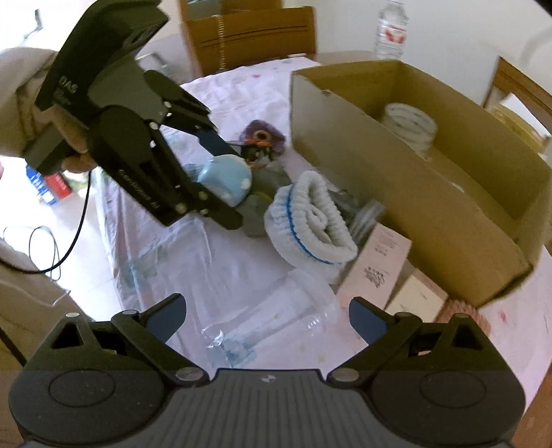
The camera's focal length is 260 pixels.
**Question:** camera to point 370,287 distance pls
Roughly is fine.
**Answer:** Its depth is about 0.19m.

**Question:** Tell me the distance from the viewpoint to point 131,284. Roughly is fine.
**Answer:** About 0.22m.

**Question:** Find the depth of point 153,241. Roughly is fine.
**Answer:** 0.25m.

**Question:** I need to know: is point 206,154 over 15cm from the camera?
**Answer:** Yes.

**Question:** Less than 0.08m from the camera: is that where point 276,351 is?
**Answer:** No.

